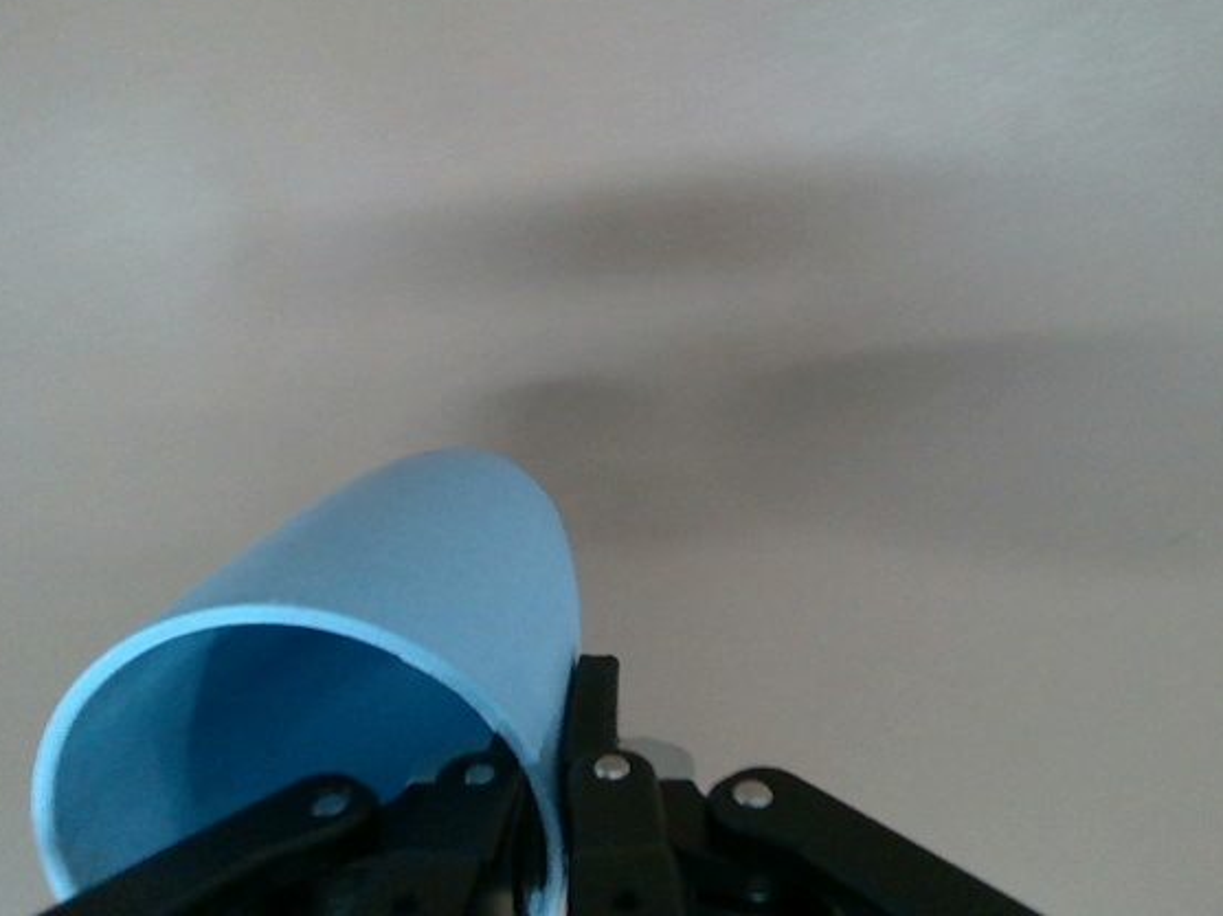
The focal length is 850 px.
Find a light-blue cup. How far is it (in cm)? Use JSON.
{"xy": [400, 629], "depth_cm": 11.4}
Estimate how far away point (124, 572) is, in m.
0.386
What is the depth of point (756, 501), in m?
0.307
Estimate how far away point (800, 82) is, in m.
0.267
